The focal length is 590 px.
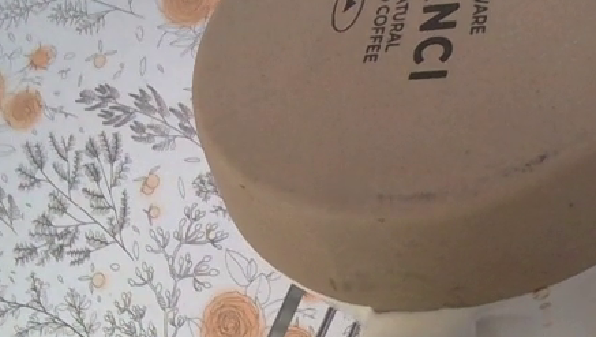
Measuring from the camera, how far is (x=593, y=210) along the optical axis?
6.9 cm

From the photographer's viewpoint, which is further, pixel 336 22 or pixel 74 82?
pixel 74 82

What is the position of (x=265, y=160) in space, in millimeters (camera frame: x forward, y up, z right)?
(91, 1, -4)

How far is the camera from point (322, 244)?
0.083m

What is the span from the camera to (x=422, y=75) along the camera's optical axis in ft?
0.280

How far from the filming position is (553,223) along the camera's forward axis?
0.069 m

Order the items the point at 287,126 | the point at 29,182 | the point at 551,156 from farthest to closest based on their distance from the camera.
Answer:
the point at 29,182 > the point at 287,126 > the point at 551,156

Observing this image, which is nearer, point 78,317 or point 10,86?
point 78,317

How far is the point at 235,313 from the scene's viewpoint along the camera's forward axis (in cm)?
35.1

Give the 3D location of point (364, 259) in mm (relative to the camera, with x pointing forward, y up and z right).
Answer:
(80, -13, 9)

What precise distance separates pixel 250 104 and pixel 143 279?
11.89 inches

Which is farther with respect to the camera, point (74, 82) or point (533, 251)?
point (74, 82)

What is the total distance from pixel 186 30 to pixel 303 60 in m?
0.329

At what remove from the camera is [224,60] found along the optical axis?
110mm

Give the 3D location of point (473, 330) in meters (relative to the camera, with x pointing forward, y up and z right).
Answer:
(0.080, -0.023, 0.025)

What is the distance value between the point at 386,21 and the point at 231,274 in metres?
0.280

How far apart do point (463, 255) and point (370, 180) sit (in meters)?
0.016

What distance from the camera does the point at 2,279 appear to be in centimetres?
41.7

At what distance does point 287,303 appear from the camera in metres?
0.340

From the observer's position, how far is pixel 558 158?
67mm

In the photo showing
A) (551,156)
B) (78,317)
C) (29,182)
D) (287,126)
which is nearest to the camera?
(551,156)
